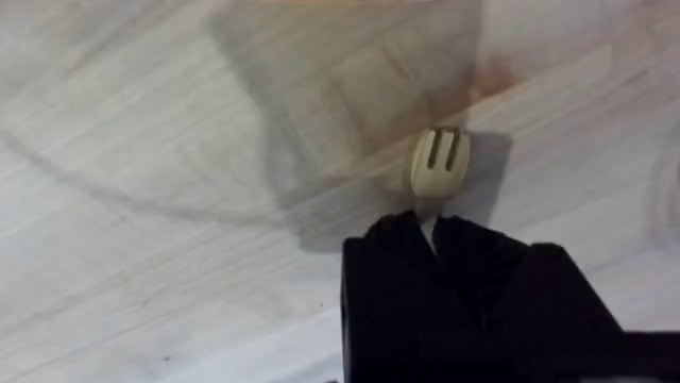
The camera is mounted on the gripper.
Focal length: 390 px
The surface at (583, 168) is 0 millimetres above the table.
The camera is 160 millimetres above the table.
